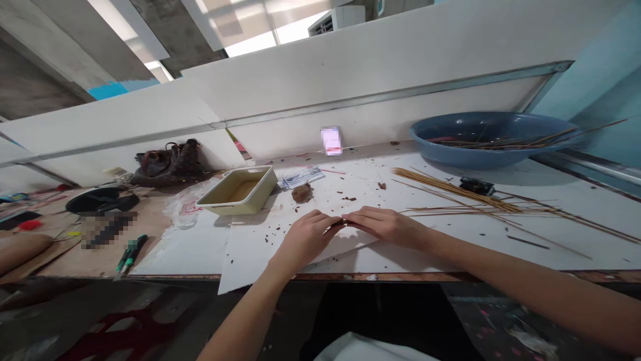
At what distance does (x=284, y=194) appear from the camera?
1.882 feet

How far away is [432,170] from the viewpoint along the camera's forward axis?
21.43 inches

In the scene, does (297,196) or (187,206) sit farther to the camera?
(187,206)

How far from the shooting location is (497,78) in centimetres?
49.3

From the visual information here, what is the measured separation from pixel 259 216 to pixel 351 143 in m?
0.625

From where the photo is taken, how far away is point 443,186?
1.537 feet

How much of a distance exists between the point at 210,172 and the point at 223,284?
32.72 inches

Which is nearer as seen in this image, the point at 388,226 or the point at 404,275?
the point at 388,226

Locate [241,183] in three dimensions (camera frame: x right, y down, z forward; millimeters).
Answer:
(-313, 14, 647)

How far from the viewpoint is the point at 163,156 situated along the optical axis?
0.855 metres

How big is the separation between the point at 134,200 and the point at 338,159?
1112 mm

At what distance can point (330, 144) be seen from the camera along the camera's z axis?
751mm

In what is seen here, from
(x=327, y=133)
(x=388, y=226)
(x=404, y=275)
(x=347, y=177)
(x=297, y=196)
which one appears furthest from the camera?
(x=327, y=133)

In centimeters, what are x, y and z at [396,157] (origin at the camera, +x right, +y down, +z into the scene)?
(33.9, -12.7, 65.8)

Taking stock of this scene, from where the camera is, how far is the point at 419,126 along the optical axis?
66.1 centimetres

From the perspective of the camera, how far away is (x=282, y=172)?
0.709 m

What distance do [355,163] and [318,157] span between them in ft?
0.677

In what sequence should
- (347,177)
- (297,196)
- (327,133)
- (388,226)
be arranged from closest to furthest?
(388,226)
(297,196)
(347,177)
(327,133)

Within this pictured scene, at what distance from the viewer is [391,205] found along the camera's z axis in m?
0.438

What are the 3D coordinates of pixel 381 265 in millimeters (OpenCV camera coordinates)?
(131, 229, 314)

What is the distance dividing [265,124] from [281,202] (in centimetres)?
44.1

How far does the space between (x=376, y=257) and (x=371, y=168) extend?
41.1 cm

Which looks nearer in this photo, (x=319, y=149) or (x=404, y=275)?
(x=404, y=275)
